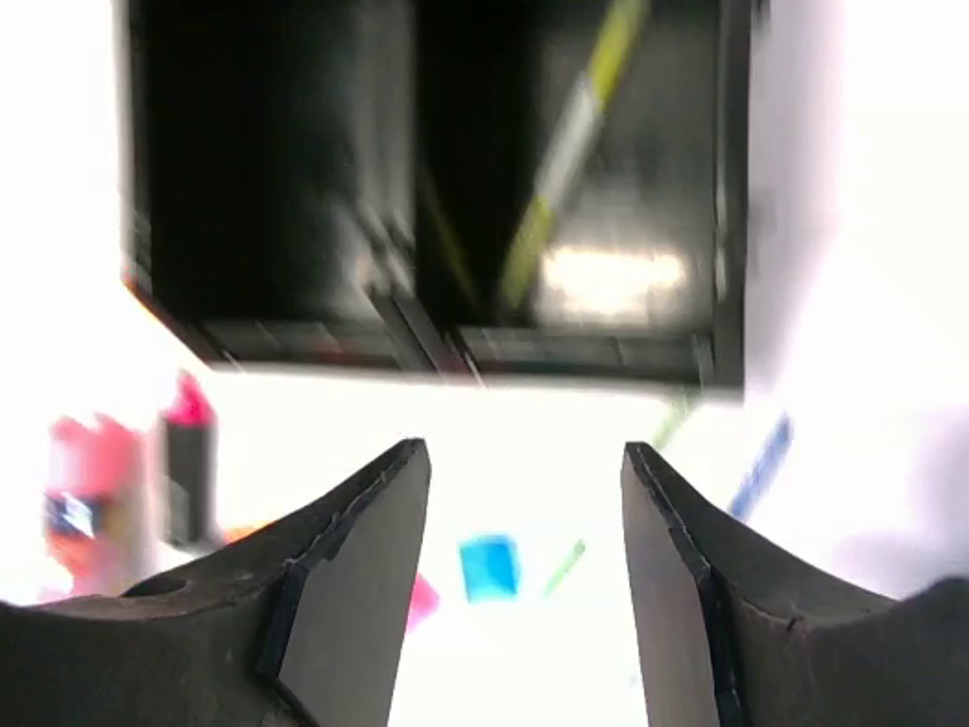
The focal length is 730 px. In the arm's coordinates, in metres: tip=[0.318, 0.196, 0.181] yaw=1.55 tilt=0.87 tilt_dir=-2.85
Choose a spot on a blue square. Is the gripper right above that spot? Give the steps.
Blue square: at (490, 556)
Going straight down, the gripper lands at: (669, 393)
Error right in the picture ≈ -0.077 m
Error up in the picture ≈ -0.075 m
Picture right, in the arm's axes = (cos(yaw), sin(yaw)) = (cos(1.55), sin(1.55)) = (0.021, 1.000)
Picture up, in the arm's axes = (-sin(yaw), cos(yaw)) = (-1.000, 0.021)
Move = error right × picture right + error up × picture up = -0.077 × (0.021, 1.000) + (-0.075) × (-1.000, 0.021) = (0.073, -0.079) m
New position = tip + move = (0.318, 0.196) + (0.073, -0.079) = (0.391, 0.117) m
Length of the move = √(0.073² + (-0.079)²) = 0.108 m
Lined up (within 0.02 m)? 0.108 ≥ 0.02, so no
